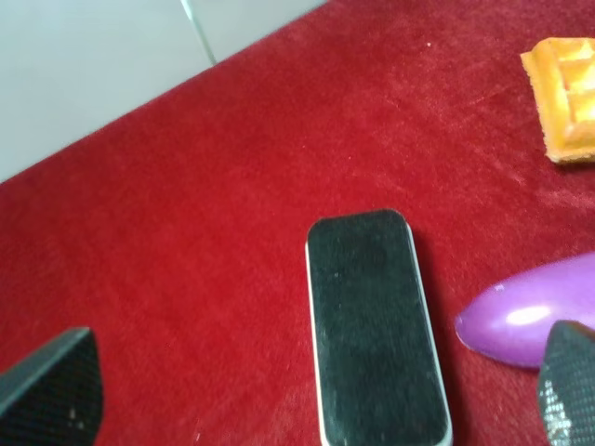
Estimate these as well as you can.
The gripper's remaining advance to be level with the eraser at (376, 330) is 15 cm.
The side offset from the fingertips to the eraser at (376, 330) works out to 4 cm to the right.
